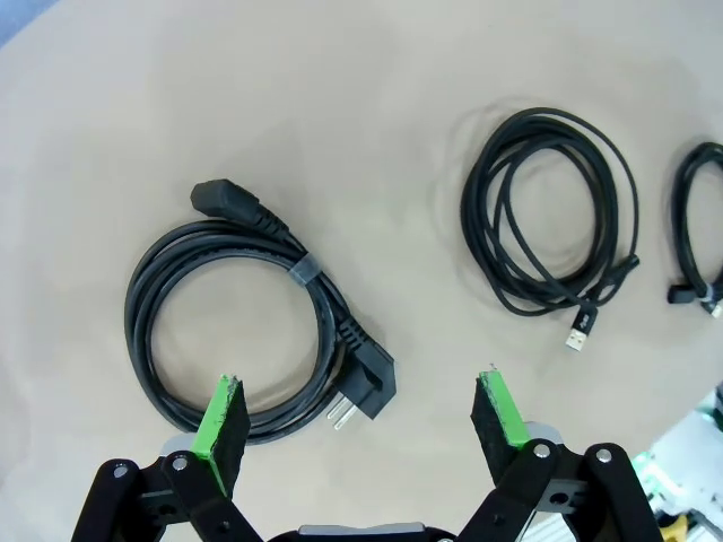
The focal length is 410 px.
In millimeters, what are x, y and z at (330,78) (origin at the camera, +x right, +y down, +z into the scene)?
(-19, -123, 234)

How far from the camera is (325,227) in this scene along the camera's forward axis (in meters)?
0.249

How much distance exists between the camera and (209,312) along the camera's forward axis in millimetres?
249

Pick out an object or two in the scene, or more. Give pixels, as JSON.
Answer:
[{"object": "power cord coil", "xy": [296, 271]}]

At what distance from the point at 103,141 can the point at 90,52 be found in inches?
2.73

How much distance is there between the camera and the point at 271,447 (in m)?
0.271

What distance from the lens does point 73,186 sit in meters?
0.222

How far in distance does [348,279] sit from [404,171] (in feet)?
0.252

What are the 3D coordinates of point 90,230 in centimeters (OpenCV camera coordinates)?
(-17.8, -3.1, 22.9)

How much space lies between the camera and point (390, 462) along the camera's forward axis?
11.25 inches

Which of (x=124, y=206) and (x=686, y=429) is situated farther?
(x=686, y=429)

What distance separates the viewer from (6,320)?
22.8cm

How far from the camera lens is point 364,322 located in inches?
10.36

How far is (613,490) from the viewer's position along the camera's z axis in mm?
77

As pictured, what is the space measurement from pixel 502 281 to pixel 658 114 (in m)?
0.216

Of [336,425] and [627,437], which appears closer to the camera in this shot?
[336,425]

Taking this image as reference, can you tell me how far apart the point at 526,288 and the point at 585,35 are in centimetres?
20.8

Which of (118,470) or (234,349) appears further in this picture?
(234,349)
